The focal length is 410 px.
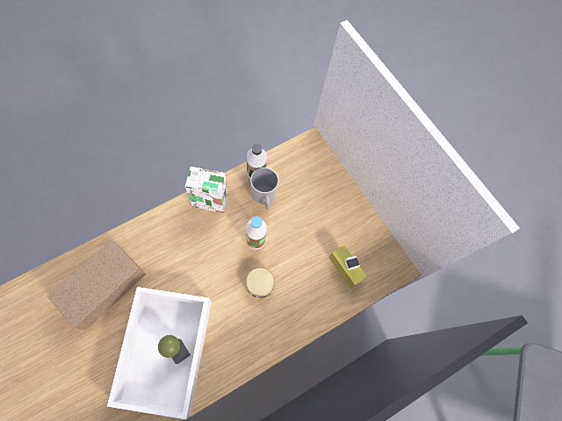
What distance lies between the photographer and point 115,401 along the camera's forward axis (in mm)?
1025

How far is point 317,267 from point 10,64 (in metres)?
2.19

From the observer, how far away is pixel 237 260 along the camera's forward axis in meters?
1.23

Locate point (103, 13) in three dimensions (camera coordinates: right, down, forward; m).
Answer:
(-1.076, -1.192, 2.442)

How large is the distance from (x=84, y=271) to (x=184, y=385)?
412 mm

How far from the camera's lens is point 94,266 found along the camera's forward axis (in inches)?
43.67

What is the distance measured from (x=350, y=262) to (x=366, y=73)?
493 millimetres

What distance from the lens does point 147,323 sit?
114.6 cm

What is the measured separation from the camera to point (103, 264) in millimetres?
1113

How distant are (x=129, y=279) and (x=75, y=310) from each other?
0.510 feet

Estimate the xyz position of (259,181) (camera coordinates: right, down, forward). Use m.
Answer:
(-0.070, -0.091, 1.321)

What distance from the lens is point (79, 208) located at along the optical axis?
6.582 feet

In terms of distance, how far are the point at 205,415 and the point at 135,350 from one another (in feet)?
2.56

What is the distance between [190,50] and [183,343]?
182.6 cm

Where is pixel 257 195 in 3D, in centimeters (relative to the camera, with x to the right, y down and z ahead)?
(-7.1, -4.6, 124.1)

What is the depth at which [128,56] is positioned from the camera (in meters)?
2.34

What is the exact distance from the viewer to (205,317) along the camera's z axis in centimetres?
110.4

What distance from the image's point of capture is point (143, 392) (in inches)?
42.68
